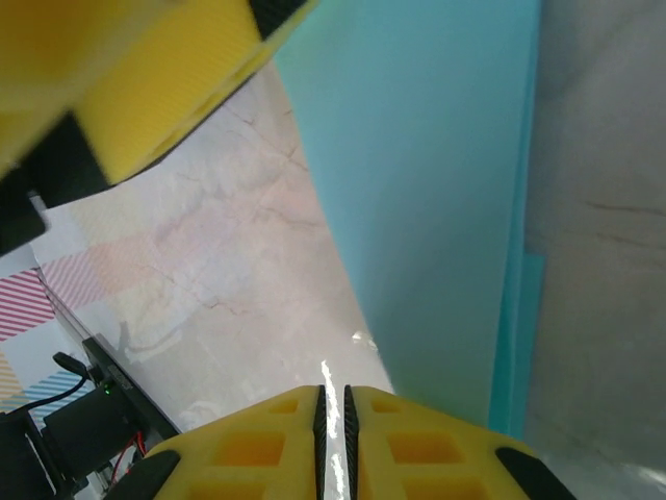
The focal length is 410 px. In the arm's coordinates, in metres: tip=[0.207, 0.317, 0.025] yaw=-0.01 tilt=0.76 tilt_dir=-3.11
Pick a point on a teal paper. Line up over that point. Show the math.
Teal paper: pixel (408, 91)
Spot straight below the gripper: (380, 366)
Offset right in the picture: about 0.004 m
Offset up in the picture: about 0.065 m
Picture right, in the arm's axes = (cos(yaw), sin(yaw)) = (cos(-0.01), sin(-0.01)) = (1.000, -0.010)
Picture up, in the arm's axes = (-sin(yaw), cos(yaw)) = (0.010, 1.000)
Move = offset right * picture right + offset up * picture up = 0.004 * (1.000, -0.010) + 0.065 * (0.010, 1.000) = (0.005, 0.065) m
Goal = tip + move = (0.207, 0.317) + (0.005, 0.065) = (0.212, 0.382) m
Distance to move = sqrt(0.005^2 + 0.065^2) = 0.065 m
Lined up before moving (within 0.02 m)? 0.065 >= 0.02, so no
